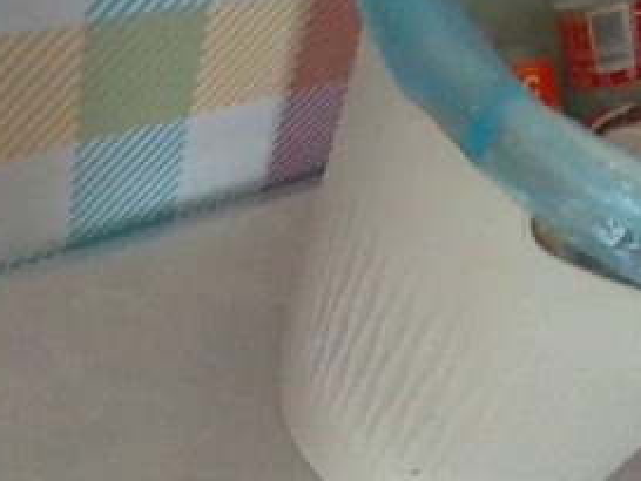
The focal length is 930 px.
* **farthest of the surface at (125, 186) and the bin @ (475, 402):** surface at (125, 186)
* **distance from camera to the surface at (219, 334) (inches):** 24
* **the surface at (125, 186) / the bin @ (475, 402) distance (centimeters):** 32
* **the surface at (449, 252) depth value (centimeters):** 40
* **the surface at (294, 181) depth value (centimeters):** 77
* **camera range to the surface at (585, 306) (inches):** 15
